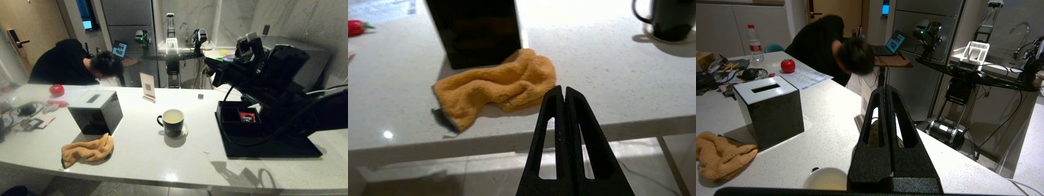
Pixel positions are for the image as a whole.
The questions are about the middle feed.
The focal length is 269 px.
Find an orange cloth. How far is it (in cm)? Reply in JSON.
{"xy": [495, 88], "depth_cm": 36.6}
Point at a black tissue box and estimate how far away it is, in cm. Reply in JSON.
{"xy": [474, 12], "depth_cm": 39.5}
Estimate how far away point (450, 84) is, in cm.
36.8
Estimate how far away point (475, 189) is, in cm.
121.4
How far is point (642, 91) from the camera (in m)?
0.391
